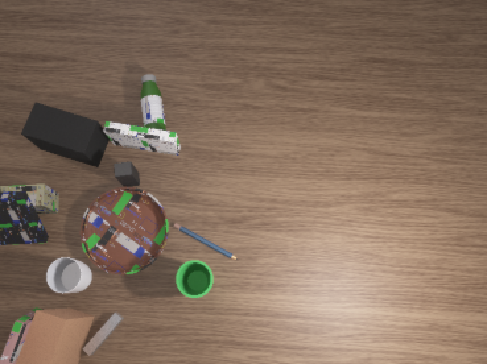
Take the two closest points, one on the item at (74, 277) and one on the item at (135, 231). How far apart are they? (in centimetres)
1.2
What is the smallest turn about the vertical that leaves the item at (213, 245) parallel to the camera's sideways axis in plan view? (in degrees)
28
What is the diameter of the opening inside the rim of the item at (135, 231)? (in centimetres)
16.0
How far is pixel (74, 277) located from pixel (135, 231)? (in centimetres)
14.1
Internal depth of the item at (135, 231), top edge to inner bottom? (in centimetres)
1.9
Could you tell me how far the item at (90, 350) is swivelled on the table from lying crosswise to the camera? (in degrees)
50
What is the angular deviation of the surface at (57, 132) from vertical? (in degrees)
90
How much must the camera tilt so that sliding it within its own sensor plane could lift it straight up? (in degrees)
75
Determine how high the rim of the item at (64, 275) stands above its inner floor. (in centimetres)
6.3
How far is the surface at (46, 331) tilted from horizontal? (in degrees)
0
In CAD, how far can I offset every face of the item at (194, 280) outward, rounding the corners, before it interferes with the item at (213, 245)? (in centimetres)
4.2
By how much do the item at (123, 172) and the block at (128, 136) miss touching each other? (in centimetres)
4.9
